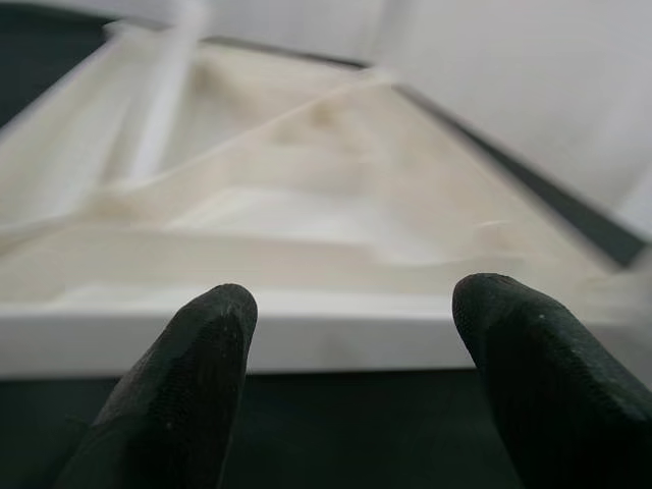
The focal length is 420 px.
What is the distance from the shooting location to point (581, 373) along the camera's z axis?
0.062 meters

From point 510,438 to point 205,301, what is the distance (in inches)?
2.54

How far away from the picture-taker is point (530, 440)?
0.072m

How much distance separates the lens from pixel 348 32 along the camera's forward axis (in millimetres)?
838

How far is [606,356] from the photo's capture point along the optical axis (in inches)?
2.58

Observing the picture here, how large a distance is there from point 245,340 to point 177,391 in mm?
29

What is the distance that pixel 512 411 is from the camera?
0.253 ft

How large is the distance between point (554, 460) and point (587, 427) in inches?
0.41

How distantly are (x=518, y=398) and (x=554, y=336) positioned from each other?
1.5cm

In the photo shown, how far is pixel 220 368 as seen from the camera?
0.253 feet

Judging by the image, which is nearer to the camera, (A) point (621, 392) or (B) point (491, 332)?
(A) point (621, 392)

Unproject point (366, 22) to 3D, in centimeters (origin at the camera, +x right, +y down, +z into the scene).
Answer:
(7.4, -44.8, 83.5)

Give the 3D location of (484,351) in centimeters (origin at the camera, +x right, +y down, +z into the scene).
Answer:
(3.3, 2.3, 8.8)

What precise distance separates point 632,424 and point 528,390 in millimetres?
19

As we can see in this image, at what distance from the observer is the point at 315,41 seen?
0.837 meters

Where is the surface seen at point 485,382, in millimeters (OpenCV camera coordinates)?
(33, 29, 87)

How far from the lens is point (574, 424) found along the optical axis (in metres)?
0.062

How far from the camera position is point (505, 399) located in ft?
0.261
